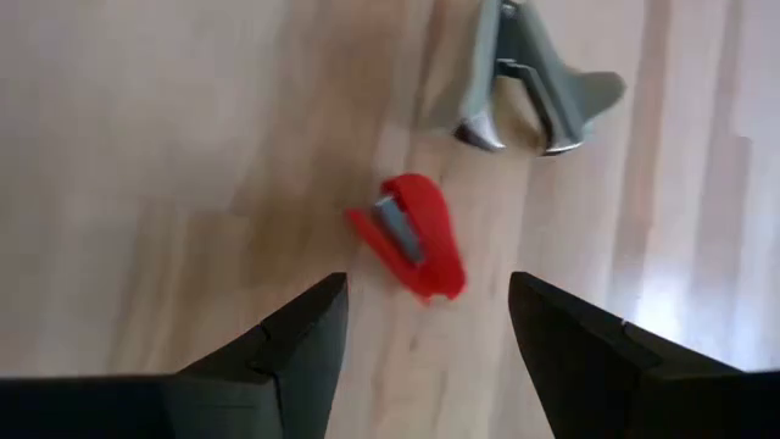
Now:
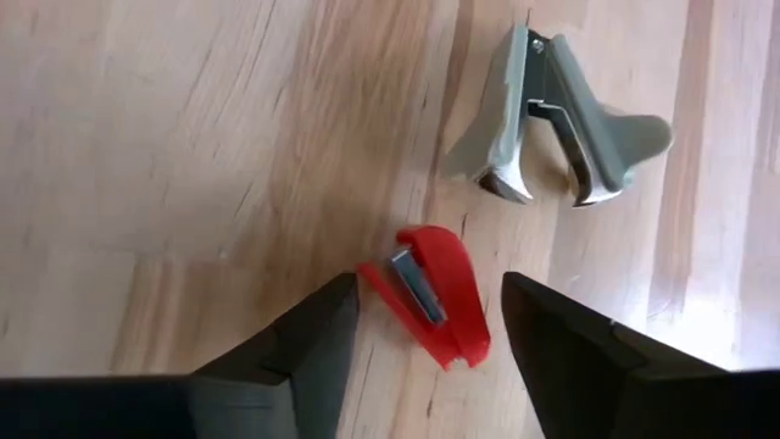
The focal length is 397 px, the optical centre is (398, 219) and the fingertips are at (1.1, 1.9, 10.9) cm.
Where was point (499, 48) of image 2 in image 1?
[474, 11]
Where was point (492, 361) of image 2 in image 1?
[470, 295]
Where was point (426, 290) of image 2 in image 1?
[408, 233]
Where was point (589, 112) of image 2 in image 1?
[553, 71]
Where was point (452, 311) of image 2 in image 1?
[431, 252]
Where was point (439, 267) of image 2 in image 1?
[420, 212]
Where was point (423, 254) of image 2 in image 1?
[405, 200]
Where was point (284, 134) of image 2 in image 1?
[276, 94]
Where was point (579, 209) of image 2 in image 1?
[547, 158]
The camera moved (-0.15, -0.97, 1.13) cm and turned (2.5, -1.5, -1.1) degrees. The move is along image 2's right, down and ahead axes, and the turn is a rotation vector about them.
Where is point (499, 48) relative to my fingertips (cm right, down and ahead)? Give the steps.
In image 1: (474, 11)
Lens distortion: small
With the camera's turn undone = (474, 11) rotated by (-2.5, 1.5, 1.1) degrees = (487, 33)
Disparity in y = 33 - 48 = -15 px
Pixels from centre = 33 - 219 = -186 px
Depth = (focal length * move down - pixels from centre * move ahead) / disparity = (397 * (-0.97) - (-186) * 1.13) / (-15) = (-385.09 - (-210.18)) / (-15) = -174.91 / (-15) = 11.7 cm
Right of the camera = (x - centre x) * depth / focal length = (499 - 398) * 11.7 / 397 = 3.0 cm
Down from the camera = (y - centre y) * depth / focal length = (48 - 219) * 11.7 / 397 = -5.0 cm
Offset = (right, down, depth) - fingertips = (3.0, -5.0, 11.7) - (1.1, 1.9, 10.9) = (1.9, -6.9, 0.8) cm
Between the fingers? no
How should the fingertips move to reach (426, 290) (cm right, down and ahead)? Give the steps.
In image 1: (408, 233)
Lens distortion: small
With the camera's turn undone = (408, 233) rotated by (-2.5, 1.5, 1.1) degrees = (418, 251)
Disparity in y = 251 - 290 = -39 px
Pixels from centre = 251 - 219 = 32 px
Depth = (focal length * move down - pixels from centre * move ahead) / disparity = (397 * (-0.97) - 32 * 1.13) / (-39) = (-385.09 - 36.16) / (-39) = -421.25 / (-39) = 10.8 cm
Right of the camera = (x - centre x) * depth / focal length = (426 - 398) * 10.8 / 397 = 0.8 cm
Down from the camera = (y - centre y) * depth / focal length = (290 - 219) * 10.8 / 397 = 1.9 cm
Offset = (right, down, depth) - fingertips = (0.8, 1.9, 10.8) - (1.1, 1.9, 10.9) = (-0.3, 0.0, -0.1) cm
Between the fingers? yes
